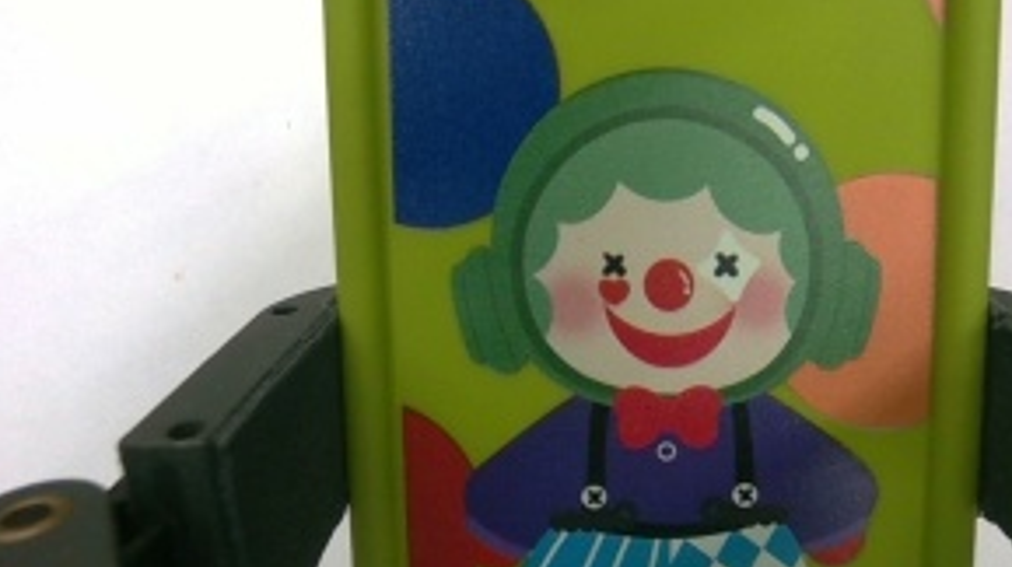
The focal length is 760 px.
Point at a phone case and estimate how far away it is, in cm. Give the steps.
Position in the image: (660, 40)
Edge pixels: (341, 273), (985, 273)
Size in pixels = 985 - 341 = 644 px
True size ~ 6.8 cm
Depth = focal length * true size / size in pixels = 760 * 6.8 / 644 = 8.0 cm
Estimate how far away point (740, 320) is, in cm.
8.0
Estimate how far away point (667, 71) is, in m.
0.08
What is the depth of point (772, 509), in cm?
8.3
